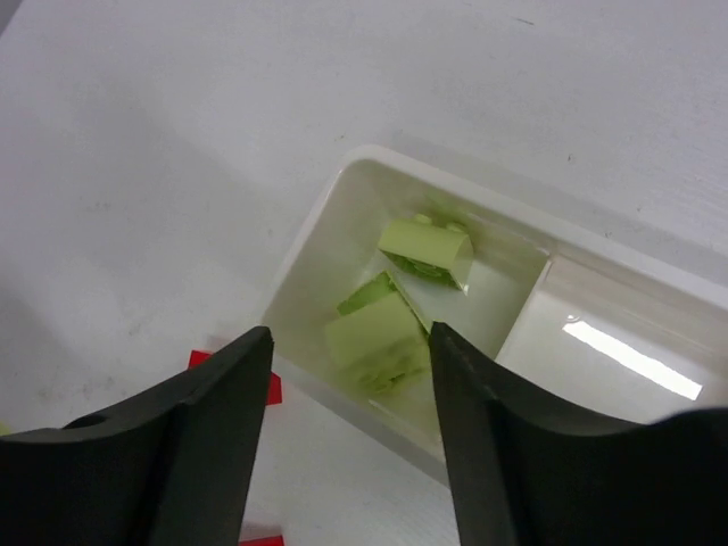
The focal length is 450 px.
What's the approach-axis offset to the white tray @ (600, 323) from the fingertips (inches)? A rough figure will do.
1 in.
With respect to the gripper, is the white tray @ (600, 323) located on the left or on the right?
Right.
